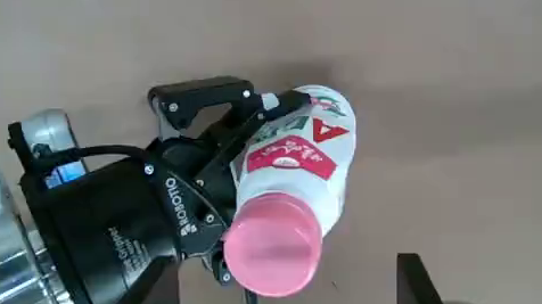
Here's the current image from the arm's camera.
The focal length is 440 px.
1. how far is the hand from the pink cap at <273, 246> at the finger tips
1.0 in
